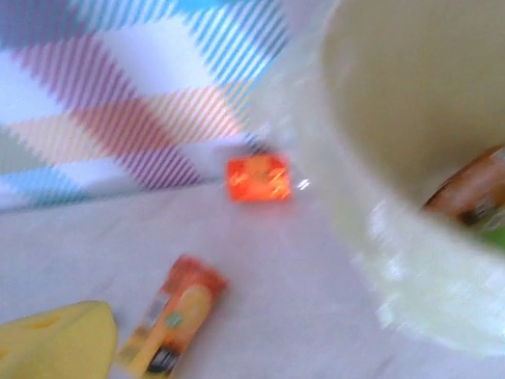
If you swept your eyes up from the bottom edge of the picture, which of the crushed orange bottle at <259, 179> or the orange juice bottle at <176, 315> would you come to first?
the orange juice bottle

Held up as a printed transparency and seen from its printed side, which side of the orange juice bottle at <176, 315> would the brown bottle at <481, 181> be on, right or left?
right

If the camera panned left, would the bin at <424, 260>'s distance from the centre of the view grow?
yes

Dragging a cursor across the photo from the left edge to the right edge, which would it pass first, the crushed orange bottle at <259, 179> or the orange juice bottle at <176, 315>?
the orange juice bottle

